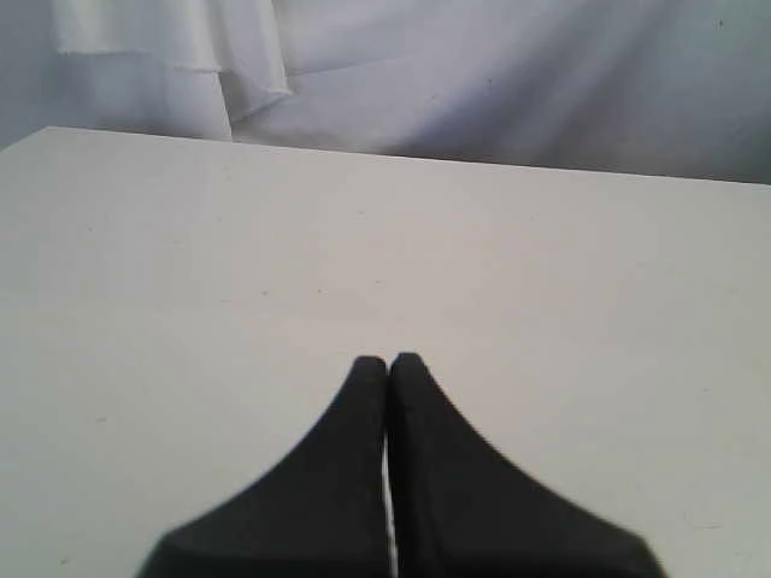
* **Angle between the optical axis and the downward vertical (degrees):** 55
